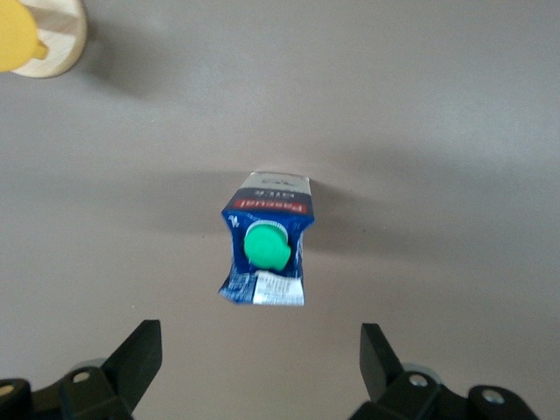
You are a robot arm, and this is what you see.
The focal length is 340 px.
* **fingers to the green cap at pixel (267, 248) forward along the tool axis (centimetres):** 8.1
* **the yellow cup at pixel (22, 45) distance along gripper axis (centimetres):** 12.7
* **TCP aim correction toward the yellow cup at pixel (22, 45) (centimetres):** 20.2 to the left / 18.9 up
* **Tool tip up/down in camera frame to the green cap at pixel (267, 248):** up
